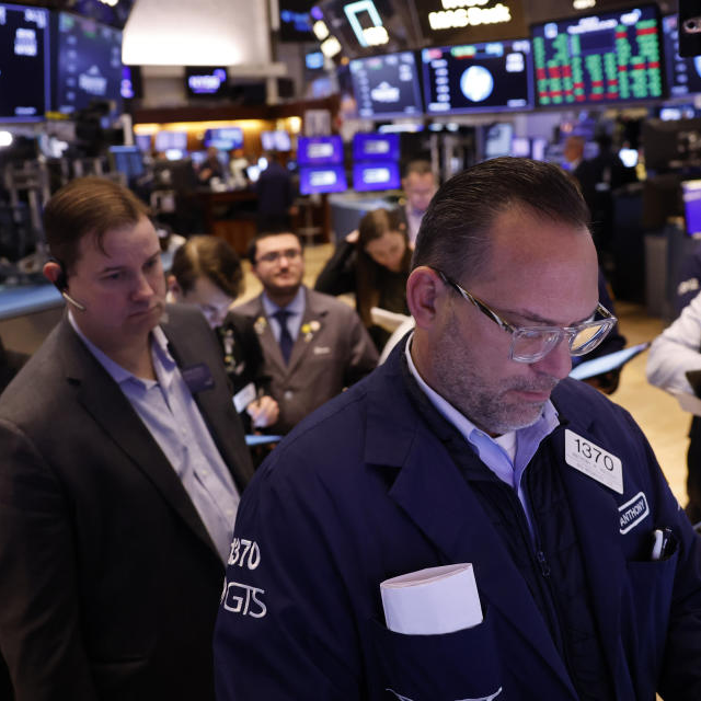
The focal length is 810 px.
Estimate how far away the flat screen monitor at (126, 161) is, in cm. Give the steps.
Endpoints: (112, 163), (144, 163)
Actual span ≈ 27.4 cm
Apparent span = 144 − 112 = 32 px
Depth = focal length × actual span / apparent span = 810 × 27.4 / 32 = 693.6 cm
